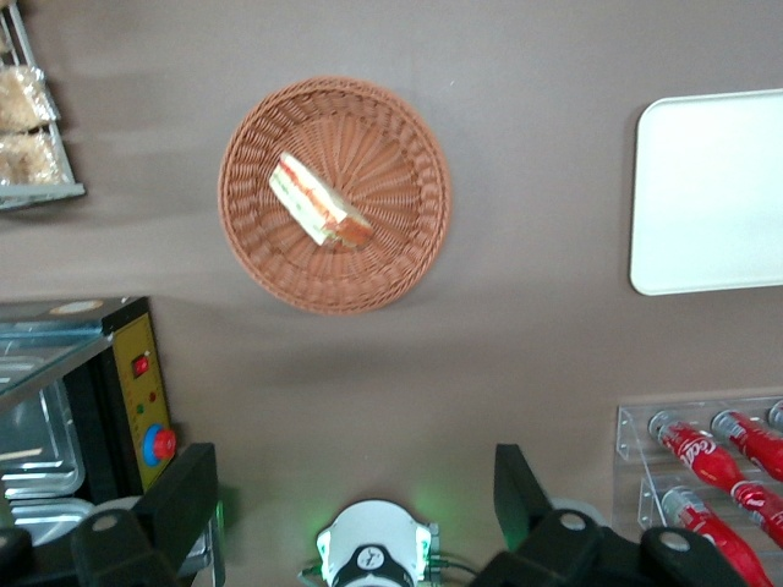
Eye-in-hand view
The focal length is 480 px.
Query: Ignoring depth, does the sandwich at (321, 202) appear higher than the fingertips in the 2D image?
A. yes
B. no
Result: A.
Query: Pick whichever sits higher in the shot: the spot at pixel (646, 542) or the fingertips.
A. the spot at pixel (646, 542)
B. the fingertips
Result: B.
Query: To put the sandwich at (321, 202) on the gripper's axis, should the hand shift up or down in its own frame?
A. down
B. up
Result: B.
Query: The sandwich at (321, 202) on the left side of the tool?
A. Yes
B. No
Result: A.
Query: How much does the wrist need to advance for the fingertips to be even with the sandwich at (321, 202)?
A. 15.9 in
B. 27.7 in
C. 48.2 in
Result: A.
